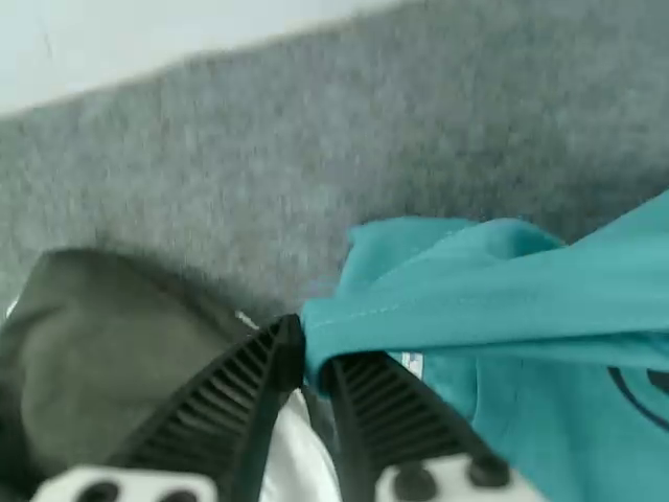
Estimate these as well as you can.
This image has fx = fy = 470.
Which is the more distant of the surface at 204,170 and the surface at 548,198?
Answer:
the surface at 204,170
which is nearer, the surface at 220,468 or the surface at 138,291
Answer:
the surface at 220,468
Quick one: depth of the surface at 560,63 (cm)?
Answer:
around 25.6cm
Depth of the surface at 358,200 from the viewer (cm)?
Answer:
around 25.7cm
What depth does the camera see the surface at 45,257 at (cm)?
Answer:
around 23.9cm
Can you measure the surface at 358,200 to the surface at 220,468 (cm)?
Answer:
around 19.1cm
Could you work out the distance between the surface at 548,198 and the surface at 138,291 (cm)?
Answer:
around 21.0cm
